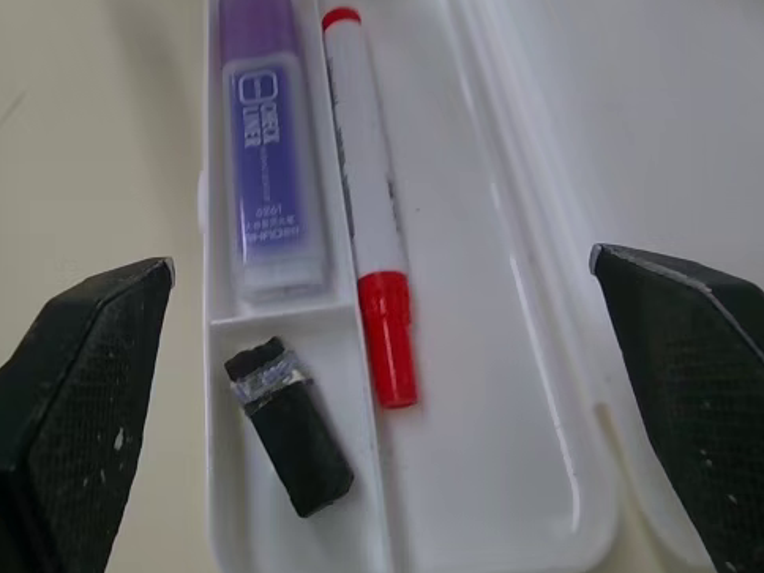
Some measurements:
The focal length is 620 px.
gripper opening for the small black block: 17mm
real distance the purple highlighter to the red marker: 32mm
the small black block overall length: 42mm
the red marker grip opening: 13mm
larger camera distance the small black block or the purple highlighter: the purple highlighter
